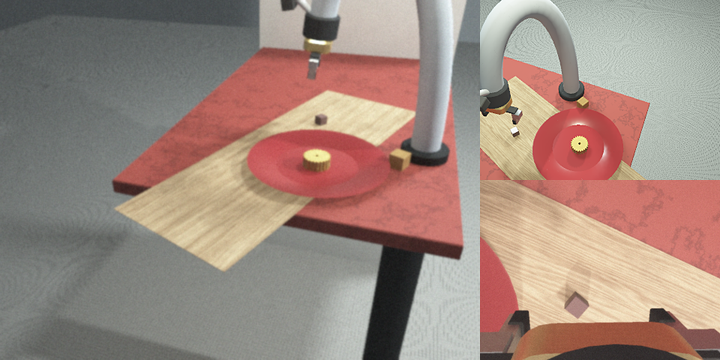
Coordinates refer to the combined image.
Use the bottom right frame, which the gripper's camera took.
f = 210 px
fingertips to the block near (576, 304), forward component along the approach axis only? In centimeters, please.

9 centimeters along the approach axis.

